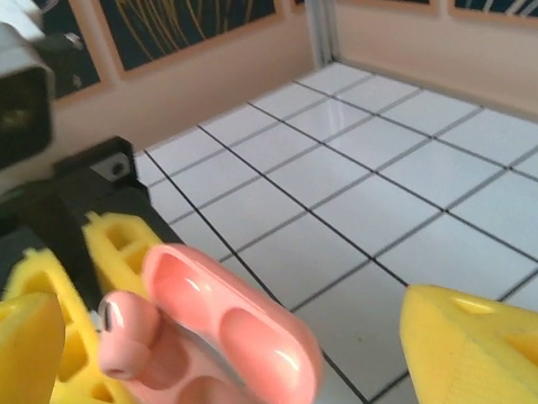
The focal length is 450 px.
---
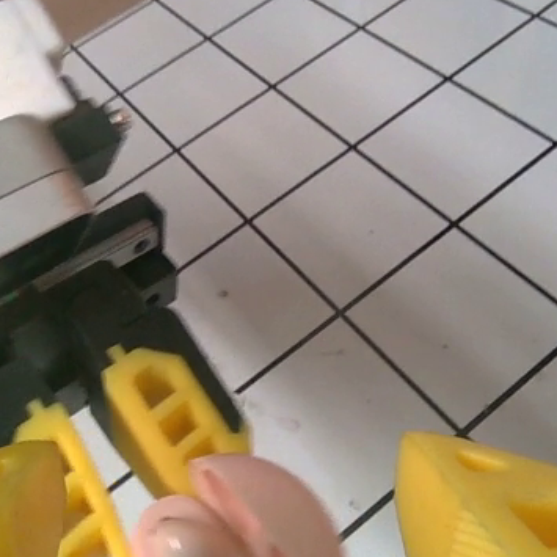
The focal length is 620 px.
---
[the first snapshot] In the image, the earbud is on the left.
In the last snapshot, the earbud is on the left.
